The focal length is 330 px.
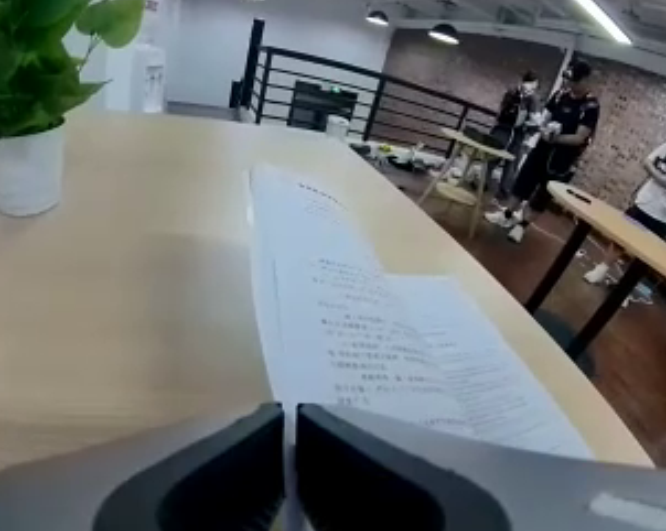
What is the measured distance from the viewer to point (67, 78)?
0.23m

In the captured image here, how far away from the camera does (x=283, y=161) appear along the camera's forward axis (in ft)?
1.99

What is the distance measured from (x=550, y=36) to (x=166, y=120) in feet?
19.61

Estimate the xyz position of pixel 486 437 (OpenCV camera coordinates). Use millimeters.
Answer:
(112, 123, 221)

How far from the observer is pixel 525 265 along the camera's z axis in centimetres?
258.0

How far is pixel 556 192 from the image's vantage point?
138.5 centimetres

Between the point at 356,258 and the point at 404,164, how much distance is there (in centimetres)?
400.1

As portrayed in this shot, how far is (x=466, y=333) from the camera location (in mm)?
316

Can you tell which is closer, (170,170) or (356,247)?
(356,247)

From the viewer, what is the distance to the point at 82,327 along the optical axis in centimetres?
20.2

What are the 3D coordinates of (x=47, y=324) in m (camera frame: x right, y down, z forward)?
(-0.208, 0.048, 0.191)

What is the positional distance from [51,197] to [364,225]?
404mm

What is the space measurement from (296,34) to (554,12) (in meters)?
4.23

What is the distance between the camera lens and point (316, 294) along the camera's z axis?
0.519 ft

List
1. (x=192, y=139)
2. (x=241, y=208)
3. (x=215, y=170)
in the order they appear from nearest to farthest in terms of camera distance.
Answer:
(x=241, y=208)
(x=215, y=170)
(x=192, y=139)

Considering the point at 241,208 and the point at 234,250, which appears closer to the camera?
the point at 234,250

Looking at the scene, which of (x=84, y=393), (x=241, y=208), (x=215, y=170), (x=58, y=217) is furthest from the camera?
(x=215, y=170)

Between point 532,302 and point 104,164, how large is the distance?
2068mm

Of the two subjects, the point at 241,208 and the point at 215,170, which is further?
the point at 215,170

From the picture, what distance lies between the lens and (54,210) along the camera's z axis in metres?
0.29

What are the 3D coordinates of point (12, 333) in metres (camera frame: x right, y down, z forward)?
(-0.227, 0.055, 0.172)

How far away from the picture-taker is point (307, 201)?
228 mm

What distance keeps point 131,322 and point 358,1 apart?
7.08 metres
